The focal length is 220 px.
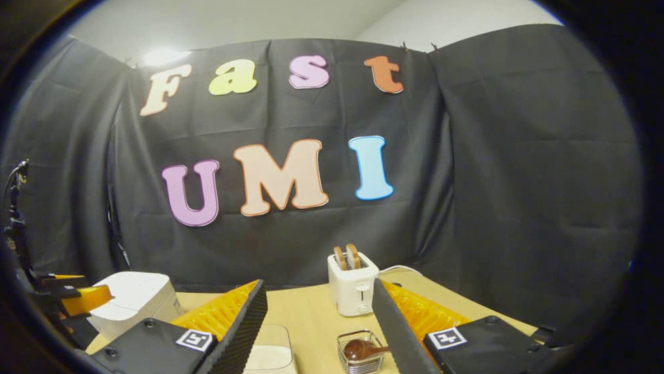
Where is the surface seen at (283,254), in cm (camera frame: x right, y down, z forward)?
(-19.8, 31.1, 82.7)

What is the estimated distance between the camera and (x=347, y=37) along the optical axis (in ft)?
3.462

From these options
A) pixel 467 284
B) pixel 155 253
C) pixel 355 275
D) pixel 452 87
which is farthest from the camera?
pixel 452 87

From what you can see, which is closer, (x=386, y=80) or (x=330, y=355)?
(x=330, y=355)

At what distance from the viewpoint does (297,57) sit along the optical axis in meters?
0.874

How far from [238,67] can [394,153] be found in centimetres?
85.0

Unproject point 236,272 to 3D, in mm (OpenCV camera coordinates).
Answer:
(-394, 397, 764)

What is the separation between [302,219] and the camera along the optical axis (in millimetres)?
859

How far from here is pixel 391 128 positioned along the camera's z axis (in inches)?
39.20

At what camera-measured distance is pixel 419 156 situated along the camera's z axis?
989 mm

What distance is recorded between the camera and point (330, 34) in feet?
3.253

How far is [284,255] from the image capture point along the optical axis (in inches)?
32.62

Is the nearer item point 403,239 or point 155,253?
point 155,253

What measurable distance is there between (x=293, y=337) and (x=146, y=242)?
73.8 cm

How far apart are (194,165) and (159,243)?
0.408 metres

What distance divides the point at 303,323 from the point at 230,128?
0.797 metres

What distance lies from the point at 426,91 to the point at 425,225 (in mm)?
842

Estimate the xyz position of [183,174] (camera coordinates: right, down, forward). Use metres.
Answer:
(-0.572, -0.064, 0.694)

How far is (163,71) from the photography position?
607 millimetres

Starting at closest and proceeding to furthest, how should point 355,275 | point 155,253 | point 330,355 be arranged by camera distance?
point 330,355, point 355,275, point 155,253

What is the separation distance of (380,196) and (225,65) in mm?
974

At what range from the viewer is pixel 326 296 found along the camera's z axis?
0.609 meters

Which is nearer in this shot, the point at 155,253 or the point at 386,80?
the point at 155,253
